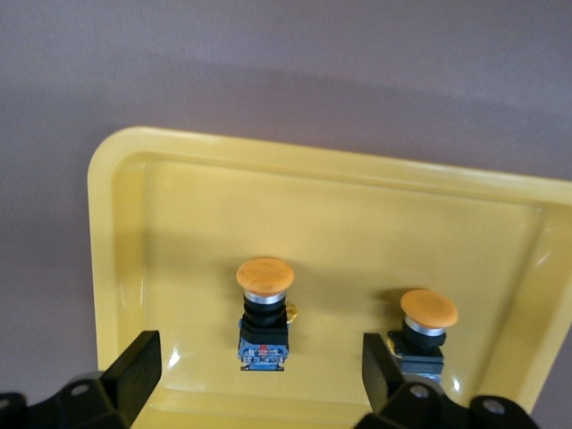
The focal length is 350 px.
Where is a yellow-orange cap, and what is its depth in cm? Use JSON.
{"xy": [264, 276], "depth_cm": 23.2}
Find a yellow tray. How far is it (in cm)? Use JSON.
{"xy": [368, 228], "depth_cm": 24.8}
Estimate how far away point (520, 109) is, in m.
0.225
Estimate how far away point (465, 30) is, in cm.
20.9
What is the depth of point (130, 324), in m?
0.252
